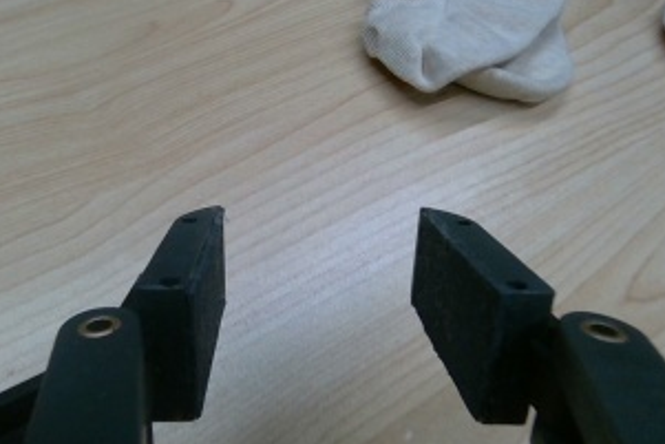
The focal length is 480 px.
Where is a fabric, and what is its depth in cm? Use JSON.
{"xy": [460, 29], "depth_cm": 20.7}
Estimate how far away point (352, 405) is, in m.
0.14
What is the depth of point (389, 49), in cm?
20.6
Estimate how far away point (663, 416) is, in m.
0.05
